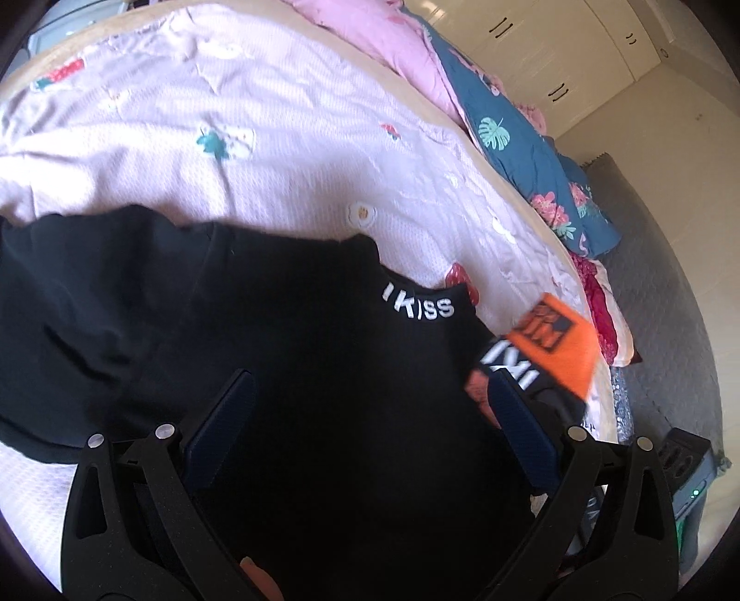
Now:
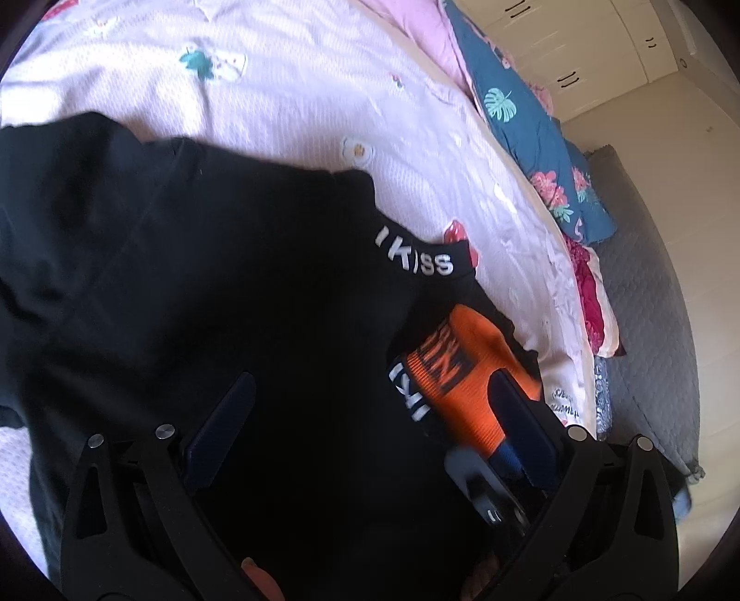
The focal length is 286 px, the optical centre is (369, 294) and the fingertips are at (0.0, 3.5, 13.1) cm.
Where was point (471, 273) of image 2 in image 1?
[471, 311]
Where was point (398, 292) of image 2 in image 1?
[406, 338]
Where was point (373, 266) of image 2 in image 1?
[383, 319]
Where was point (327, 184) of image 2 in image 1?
[337, 252]
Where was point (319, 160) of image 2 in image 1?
[329, 228]
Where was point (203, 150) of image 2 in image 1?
[232, 233]
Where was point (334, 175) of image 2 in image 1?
[342, 243]
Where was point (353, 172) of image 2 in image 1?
[358, 237]
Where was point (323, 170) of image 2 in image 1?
[333, 239]
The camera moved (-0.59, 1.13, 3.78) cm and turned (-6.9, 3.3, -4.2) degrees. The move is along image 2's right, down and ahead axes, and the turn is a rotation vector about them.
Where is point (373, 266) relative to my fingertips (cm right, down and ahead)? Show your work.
Match in image 1: (383, 319)
Lens distortion: small
With the camera's turn undone = (383, 319) rotated by (6.9, -3.3, 4.2) degrees = (366, 285)
Parallax in y = 285 - 266 = 19 px
Pixels from centre = 285 - 294 = -9 px
Depth = (focal length * move down - pixels from centre * move ahead) / parallax = (286 * 1.13 - (-9) * 3.78) / 19 = (323.18 - (-34.02)) / 19 = 357.2 / 19 = 18.8 cm
Right of the camera = (x - centre x) * depth / focal length = (373 - 369) * 18.8 / 286 = 0.3 cm
Down from the camera = (y - centre y) * depth / focal length = (266 - 294) * 18.8 / 286 = -1.8 cm
Offset = (right, down, depth) - fingertips = (0.3, -1.8, 18.8) - (0.0, 3.5, 13.1) = (0.3, -5.3, 5.7) cm
Between the fingers? no
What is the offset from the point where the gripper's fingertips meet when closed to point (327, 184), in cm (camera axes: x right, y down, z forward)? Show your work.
Match in image 1: (337, 252)
Lens distortion: too large to triangulate
Depth by eye: about 17.7 cm
Right of the camera: about -2.8 cm
Down from the camera: about -7.2 cm
Offset = (right, down, depth) - fingertips = (-2.8, -7.2, 17.7) - (0.0, 3.5, 13.1) = (-2.8, -10.7, 4.6) cm
Between the fingers? no
